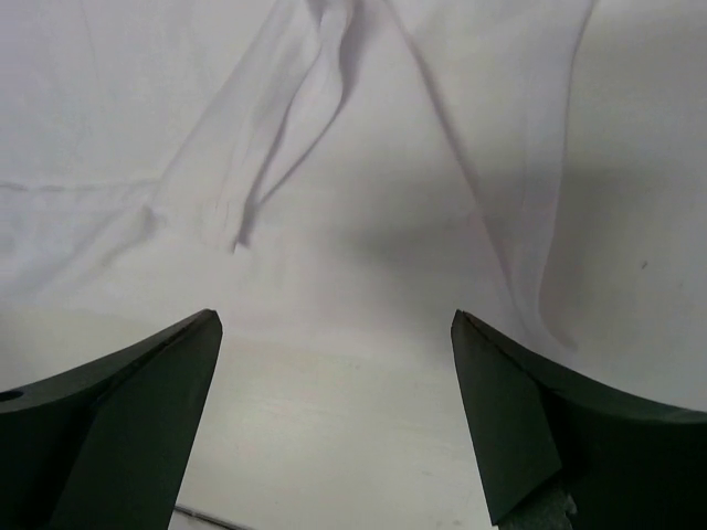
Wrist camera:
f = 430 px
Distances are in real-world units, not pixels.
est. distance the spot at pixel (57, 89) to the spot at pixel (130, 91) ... 2.2 inches
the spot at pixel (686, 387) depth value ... 7.8 inches
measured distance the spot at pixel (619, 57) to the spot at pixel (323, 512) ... 15.3 inches
